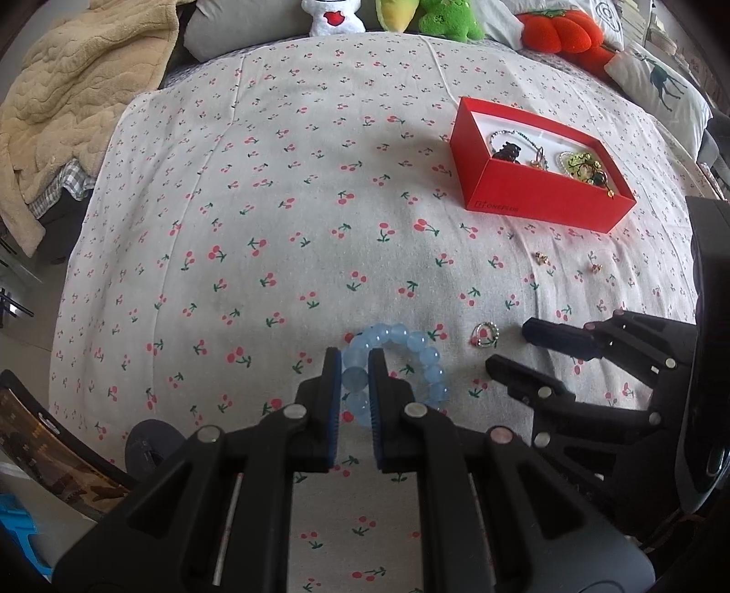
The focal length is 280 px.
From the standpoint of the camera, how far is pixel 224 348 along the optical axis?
0.17 m

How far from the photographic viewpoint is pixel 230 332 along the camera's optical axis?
170 millimetres

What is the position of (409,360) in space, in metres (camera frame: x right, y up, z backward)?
(0.032, -0.042, -0.156)

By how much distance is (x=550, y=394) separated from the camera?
10.2cm

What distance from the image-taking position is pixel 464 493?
0.150 ft

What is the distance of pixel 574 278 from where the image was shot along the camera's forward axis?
17.6 centimetres

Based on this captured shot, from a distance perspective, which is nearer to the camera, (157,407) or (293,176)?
(157,407)

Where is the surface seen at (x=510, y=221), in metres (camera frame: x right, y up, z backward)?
(0.129, 0.054, -0.200)

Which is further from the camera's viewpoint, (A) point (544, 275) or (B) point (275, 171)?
(B) point (275, 171)

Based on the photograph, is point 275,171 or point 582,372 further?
point 275,171

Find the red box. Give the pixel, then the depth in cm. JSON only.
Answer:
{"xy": [542, 195], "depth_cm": 17.5}

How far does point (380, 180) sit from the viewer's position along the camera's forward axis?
215 millimetres

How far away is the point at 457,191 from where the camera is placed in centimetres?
21.1

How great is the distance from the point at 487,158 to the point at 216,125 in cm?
34.3

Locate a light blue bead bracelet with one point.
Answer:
(414, 347)

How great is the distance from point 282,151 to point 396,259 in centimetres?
16.6

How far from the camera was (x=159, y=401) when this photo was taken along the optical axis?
157mm

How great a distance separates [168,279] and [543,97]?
0.55 metres

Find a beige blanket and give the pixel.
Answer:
(77, 91)

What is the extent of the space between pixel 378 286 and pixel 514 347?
98mm
